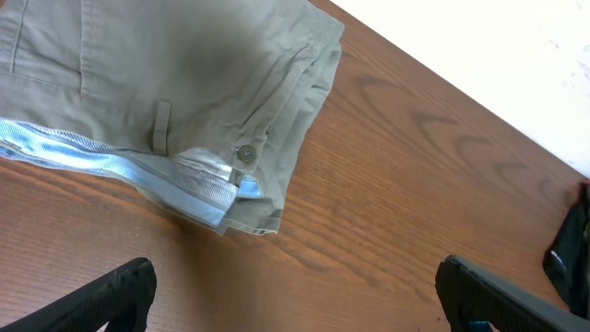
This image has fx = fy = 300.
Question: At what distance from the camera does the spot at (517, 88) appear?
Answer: 0.477 m

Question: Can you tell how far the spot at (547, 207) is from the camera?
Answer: 0.567 m

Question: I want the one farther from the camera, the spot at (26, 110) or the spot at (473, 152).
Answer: the spot at (473, 152)

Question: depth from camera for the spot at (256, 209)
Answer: 0.295 m

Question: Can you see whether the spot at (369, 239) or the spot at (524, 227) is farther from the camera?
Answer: the spot at (524, 227)

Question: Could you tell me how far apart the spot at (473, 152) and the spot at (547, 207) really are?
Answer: 0.221 m

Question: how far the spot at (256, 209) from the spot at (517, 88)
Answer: 0.465 m

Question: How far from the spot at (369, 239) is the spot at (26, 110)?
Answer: 0.341 m

